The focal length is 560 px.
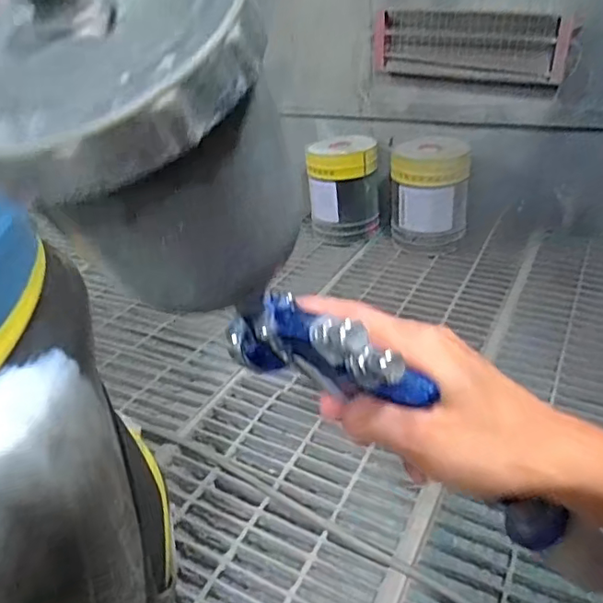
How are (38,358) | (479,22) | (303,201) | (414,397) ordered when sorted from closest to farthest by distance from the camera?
(414,397), (38,358), (479,22), (303,201)

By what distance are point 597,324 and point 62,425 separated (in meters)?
1.44

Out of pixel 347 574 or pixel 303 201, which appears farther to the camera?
pixel 303 201

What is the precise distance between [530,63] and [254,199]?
1710 mm

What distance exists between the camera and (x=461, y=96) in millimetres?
1786

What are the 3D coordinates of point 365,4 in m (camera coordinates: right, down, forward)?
(0.205, -0.959, 1.815)

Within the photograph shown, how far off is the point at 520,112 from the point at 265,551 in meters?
1.45

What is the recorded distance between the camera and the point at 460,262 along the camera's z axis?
71.54 inches

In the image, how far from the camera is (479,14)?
5.365 feet

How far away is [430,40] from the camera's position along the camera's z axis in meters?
1.74

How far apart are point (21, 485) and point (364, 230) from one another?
1.73 metres

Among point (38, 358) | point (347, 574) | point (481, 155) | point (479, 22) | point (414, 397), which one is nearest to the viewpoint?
point (414, 397)

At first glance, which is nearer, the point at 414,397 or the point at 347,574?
the point at 414,397

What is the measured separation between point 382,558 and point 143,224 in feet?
3.22

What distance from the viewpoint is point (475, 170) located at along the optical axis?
70.99 inches

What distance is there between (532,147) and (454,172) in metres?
0.25

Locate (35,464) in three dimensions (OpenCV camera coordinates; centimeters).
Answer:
(-19.2, 11.8, 40.5)

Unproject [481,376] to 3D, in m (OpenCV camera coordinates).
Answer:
(0.085, 0.036, 0.262)

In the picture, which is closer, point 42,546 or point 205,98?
point 205,98

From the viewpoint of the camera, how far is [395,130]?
6.306ft

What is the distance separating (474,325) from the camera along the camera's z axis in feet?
5.02

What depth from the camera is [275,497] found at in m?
1.12

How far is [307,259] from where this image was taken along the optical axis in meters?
1.98
